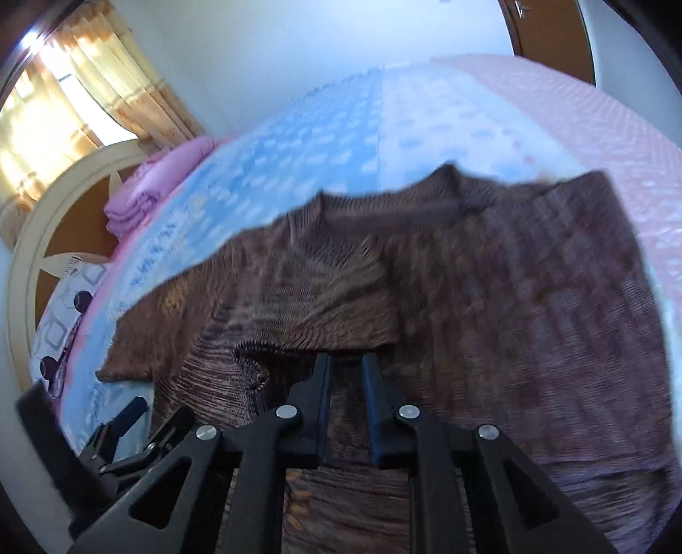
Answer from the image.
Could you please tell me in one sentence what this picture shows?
A dark brown long-sleeved garment lies on a bed with one sleeve folded over its front, while black gripper fingers reach in from the bottom of the view.
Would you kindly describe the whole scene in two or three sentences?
A dark brown garment is spread out on a bed covered with a patterned blue, white and pink sheet, with black gripper parts in the foreground. On the left are a curved headboard, some folded pink fabric and a patterned pillow, with yellowish curtains over a bright window behind them. Pale walls and part of a brown door can be seen at the back.
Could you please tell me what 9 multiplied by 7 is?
9 multiplied by 7 is 63.
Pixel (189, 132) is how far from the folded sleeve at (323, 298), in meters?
approx 1.966 metres
